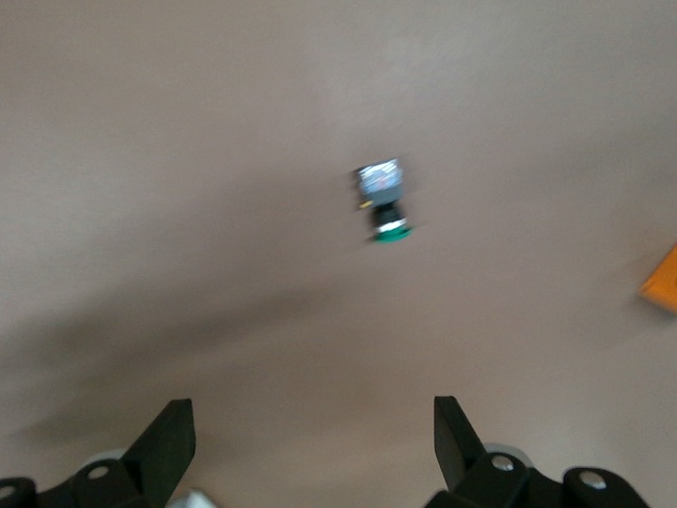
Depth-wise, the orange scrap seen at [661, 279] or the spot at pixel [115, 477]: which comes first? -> the spot at pixel [115, 477]
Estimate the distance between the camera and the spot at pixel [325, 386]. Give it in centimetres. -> 48.5 centimeters
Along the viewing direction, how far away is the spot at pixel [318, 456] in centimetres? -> 51.3 centimeters
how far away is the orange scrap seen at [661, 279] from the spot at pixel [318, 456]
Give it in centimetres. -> 44.5 centimeters
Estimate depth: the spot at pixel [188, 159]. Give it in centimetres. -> 40.8 centimeters
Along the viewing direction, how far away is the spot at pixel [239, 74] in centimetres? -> 38.7 centimeters
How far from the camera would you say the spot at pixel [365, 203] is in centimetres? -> 42.4 centimeters
